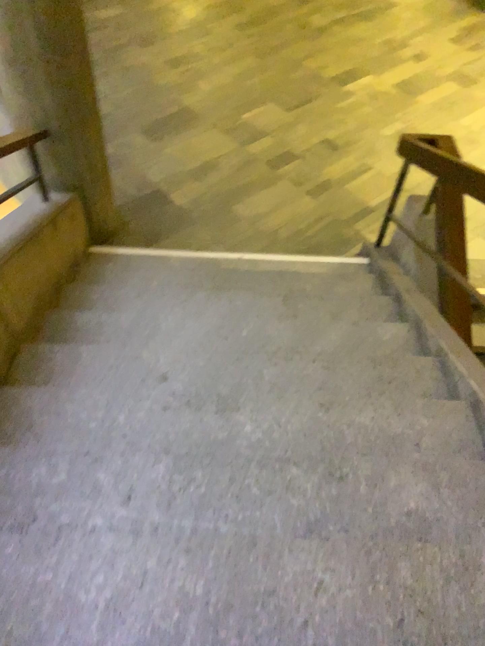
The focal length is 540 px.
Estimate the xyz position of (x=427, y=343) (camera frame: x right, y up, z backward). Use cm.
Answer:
(93, -14, -269)

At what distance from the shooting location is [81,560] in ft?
4.68

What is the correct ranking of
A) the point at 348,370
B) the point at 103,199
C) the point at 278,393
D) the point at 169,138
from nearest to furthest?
the point at 278,393, the point at 348,370, the point at 103,199, the point at 169,138

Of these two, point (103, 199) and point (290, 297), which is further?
point (103, 199)

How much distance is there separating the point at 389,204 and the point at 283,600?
2850 millimetres

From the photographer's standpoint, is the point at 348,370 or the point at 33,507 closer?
the point at 33,507

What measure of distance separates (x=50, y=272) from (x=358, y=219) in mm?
2427

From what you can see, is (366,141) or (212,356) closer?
(212,356)

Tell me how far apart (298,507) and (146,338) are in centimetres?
129

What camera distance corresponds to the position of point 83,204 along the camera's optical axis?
3480mm

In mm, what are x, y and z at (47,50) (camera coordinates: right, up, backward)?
(-979, 1347, -2711)

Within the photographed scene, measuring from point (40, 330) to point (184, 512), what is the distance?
4.68ft

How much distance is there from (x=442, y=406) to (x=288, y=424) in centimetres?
66

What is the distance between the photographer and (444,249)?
8.69 ft

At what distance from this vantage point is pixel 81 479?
5.76 feet

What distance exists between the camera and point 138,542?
1.52m

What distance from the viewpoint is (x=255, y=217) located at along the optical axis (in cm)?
424

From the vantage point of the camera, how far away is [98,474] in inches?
70.2

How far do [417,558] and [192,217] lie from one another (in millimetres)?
3183

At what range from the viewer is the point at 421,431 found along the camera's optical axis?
206cm

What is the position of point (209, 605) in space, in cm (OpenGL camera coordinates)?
(-8, -73, -136)

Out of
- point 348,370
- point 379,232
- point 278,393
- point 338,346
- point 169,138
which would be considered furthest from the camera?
point 169,138

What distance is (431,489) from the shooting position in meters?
1.77
